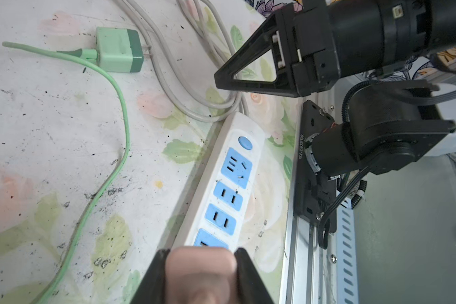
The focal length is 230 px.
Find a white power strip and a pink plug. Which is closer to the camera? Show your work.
White power strip: at (222, 198), depth ≈ 23.0 cm
Pink plug: at (201, 289), depth ≈ 7.7 cm
Comparison: 7.7 < 23.0
Answer: pink plug
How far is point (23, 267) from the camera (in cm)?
16.6
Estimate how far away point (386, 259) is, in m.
0.352
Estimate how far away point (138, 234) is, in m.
0.209
